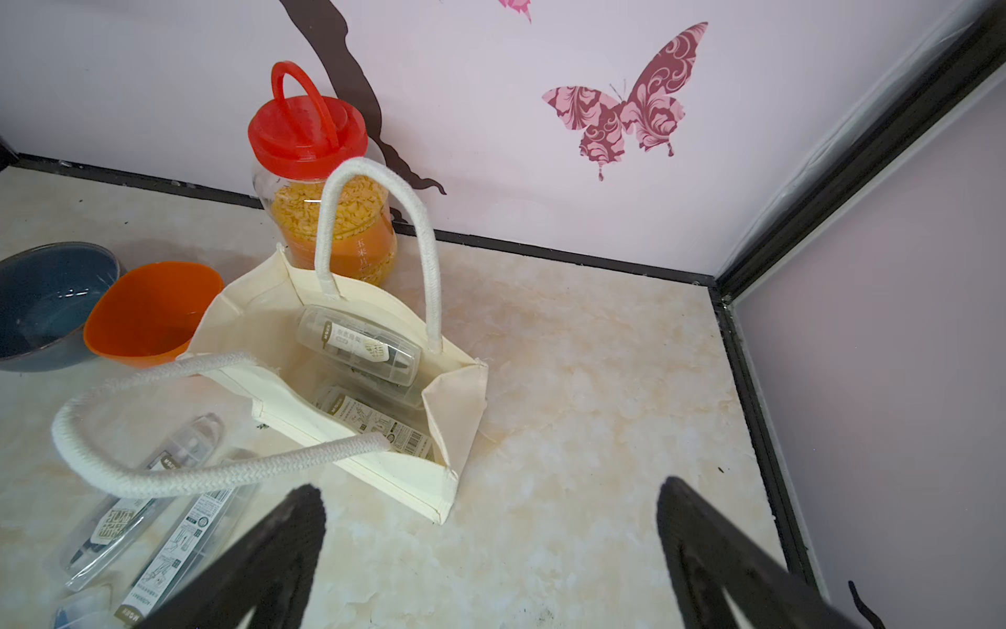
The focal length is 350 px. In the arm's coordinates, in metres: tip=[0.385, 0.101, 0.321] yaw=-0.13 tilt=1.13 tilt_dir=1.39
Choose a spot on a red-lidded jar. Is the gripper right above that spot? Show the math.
Red-lidded jar: pixel (305, 132)
Where the gripper would land: (459, 572)
Offset right in the image ≈ -0.172 m
Offset up in the image ≈ 0.307 m
Image right, in the arm's axes = (cos(yaw), sin(yaw)) = (cos(-0.13), sin(-0.13)) = (0.992, -0.130)
Image up, in the arm's axes = (-sin(yaw), cos(yaw)) = (0.130, 0.992)
Move = offset right · image right + offset up · image up = -0.172 · (0.992, -0.130) + 0.307 · (0.130, 0.992) = (-0.131, 0.327) m
New position = tip + move = (0.385, 0.101) + (-0.131, 0.327) = (0.254, 0.428) m
Length of the move = √((-0.131)² + 0.327²) = 0.352 m
Lined up (within 0.02 m)? 0.352 ≥ 0.02, so no
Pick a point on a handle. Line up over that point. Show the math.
Handle: pixel (354, 166)
Where the gripper would land: (459, 572)
Offset right in the image ≈ -0.088 m
Offset up in the image ≈ 0.187 m
Image right, in the arm's axes = (cos(yaw), sin(yaw)) = (cos(-0.13), sin(-0.13)) = (0.992, -0.130)
Image up, in the arm's axes = (-sin(yaw), cos(yaw)) = (0.130, 0.992)
Move = offset right · image right + offset up · image up = -0.088 · (0.992, -0.130) + 0.187 · (0.130, 0.992) = (-0.063, 0.197) m
New position = tip + move = (0.385, 0.101) + (-0.063, 0.197) = (0.322, 0.298) m
Length of the move = √((-0.063)² + 0.197²) = 0.207 m
Lined up already (within 0.02 m)? 0.207 ≥ 0.02, so no
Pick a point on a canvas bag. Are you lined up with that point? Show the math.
Canvas bag: pixel (246, 308)
Where the gripper would land: (459, 572)
Offset right in the image ≈ -0.207 m
Offset up in the image ≈ 0.172 m
Image right, in the arm's axes = (cos(yaw), sin(yaw)) = (cos(-0.13), sin(-0.13)) = (0.992, -0.130)
Image up, in the arm's axes = (-sin(yaw), cos(yaw)) = (0.130, 0.992)
Move = offset right · image right + offset up · image up = -0.207 · (0.992, -0.130) + 0.172 · (0.130, 0.992) = (-0.183, 0.198) m
New position = tip + move = (0.385, 0.101) + (-0.183, 0.198) = (0.202, 0.299) m
Length of the move = √((-0.183)² + 0.198²) = 0.270 m
Lined up (within 0.02 m)? 0.270 ≥ 0.02, so no
